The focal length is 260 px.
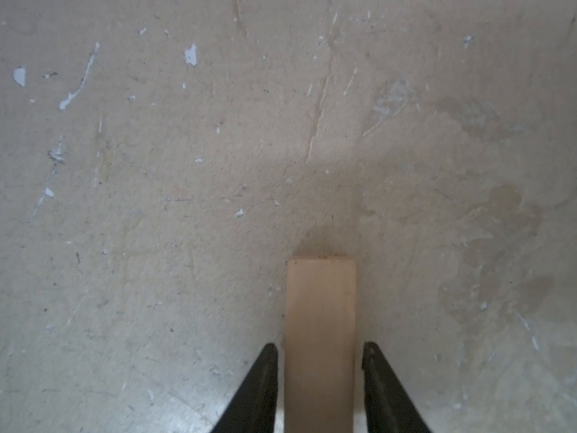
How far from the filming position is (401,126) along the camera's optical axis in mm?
105

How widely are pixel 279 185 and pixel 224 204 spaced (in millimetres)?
24

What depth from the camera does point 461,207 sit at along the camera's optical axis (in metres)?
0.101

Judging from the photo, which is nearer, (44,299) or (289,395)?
(289,395)

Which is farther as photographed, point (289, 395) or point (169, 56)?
point (169, 56)

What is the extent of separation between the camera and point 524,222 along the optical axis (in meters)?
0.098

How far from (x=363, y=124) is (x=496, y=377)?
0.113 m

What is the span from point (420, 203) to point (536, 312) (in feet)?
0.213

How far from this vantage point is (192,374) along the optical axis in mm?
110

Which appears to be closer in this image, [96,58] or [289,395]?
[289,395]

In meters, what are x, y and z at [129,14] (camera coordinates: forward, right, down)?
(0.119, -0.067, -0.081)

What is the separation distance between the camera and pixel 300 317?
90mm

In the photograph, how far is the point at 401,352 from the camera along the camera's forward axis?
102 mm

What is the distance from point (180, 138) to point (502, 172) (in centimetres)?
13.7

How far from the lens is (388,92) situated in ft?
0.348

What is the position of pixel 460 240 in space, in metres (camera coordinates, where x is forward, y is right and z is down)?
(0.101, 0.073, 0.010)

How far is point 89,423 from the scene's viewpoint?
4.44 inches

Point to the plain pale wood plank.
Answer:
(320, 298)
